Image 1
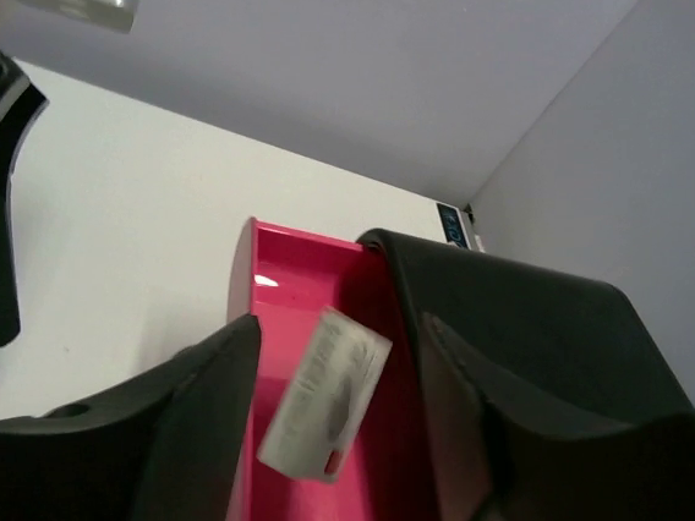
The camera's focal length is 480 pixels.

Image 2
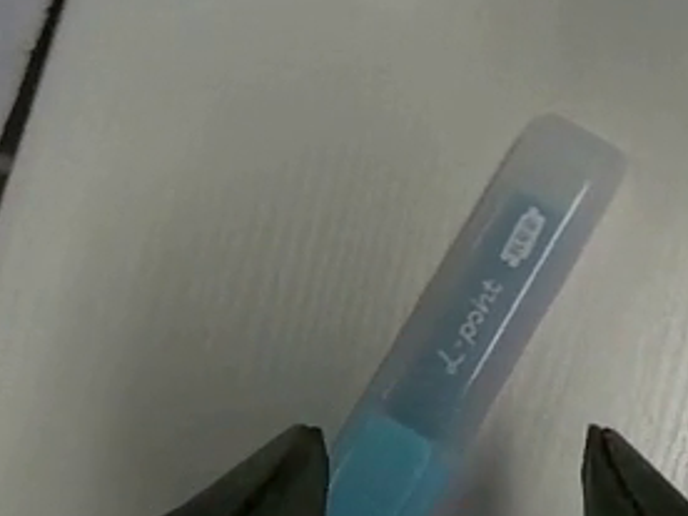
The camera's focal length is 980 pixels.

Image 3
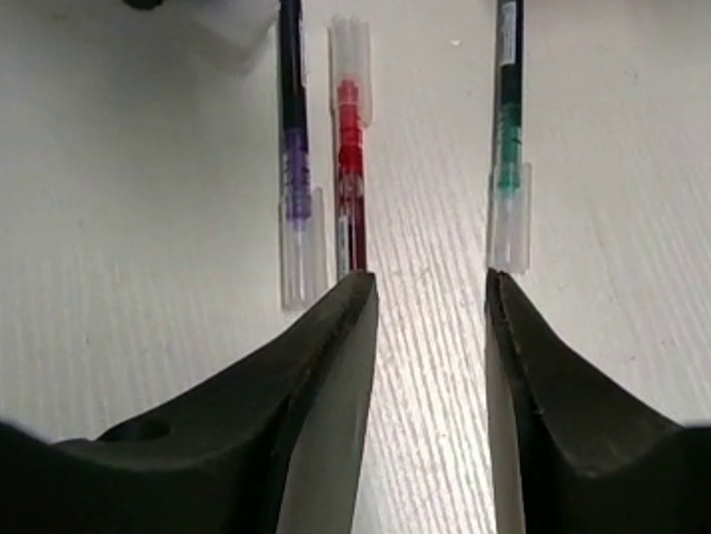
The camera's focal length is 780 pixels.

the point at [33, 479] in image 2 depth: 8.7 in
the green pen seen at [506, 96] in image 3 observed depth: 11.7 in
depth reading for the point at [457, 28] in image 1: 21.1 in
